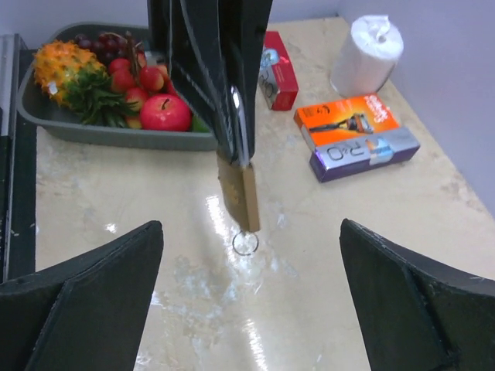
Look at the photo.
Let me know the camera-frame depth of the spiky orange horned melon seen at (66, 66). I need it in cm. 45.6 centimetres
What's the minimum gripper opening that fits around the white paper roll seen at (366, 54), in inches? 4.1 inches
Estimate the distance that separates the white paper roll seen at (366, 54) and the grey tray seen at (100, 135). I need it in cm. 46.3 centimetres
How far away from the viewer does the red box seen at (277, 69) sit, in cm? 57.6 centimetres
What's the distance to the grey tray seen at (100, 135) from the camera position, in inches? 18.1 inches
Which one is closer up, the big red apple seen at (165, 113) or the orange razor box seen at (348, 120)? the big red apple
